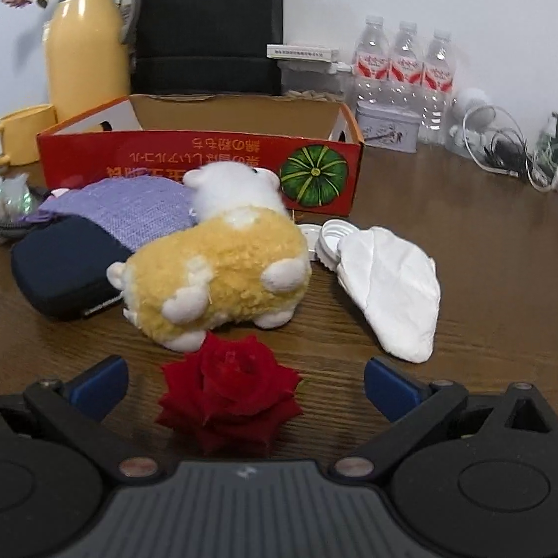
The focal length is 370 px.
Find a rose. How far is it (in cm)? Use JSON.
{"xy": [229, 394], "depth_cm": 11.8}
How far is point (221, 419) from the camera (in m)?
0.117
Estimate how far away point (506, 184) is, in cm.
45.6
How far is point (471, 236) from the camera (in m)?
0.308
